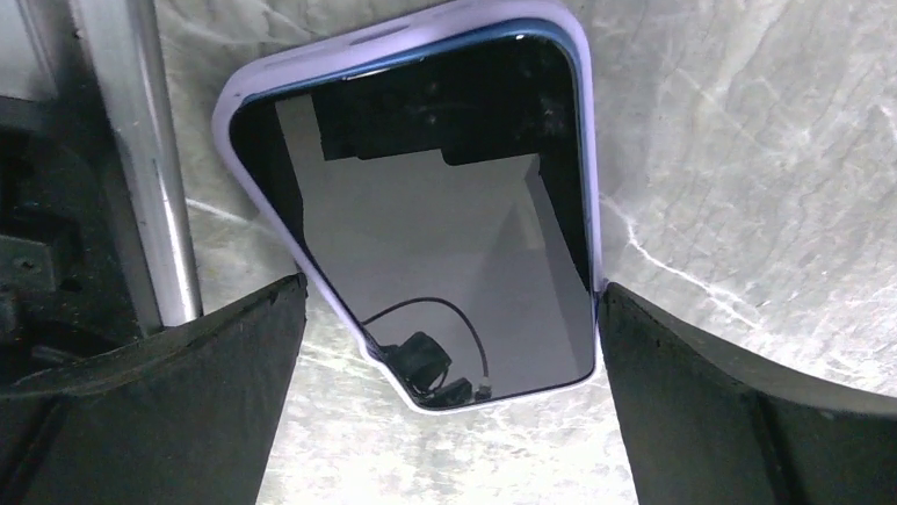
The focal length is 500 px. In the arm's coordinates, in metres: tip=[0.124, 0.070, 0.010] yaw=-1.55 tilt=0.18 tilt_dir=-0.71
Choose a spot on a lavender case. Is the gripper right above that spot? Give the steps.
Lavender case: pixel (331, 57)
Going straight down, the gripper lands at: (451, 288)
Error right in the image ≈ -0.022 m
Error up in the image ≈ 0.072 m
Image right, in the arm's axes = (cos(yaw), sin(yaw)) = (cos(-1.55), sin(-1.55)) = (0.021, -1.000)
Image up, in the arm's axes = (-sin(yaw), cos(yaw)) = (1.000, 0.021)
Move = error right × image right + error up × image up = -0.022 × (0.021, -1.000) + 0.072 × (1.000, 0.021) = (0.072, 0.024) m
Target = tip + move = (0.124, 0.070) + (0.072, 0.024) = (0.196, 0.094) m
Distance to move = √(0.072² + 0.024²) = 0.076 m
Lined up (within 0.02 m)? 0.076 ≥ 0.02, so no
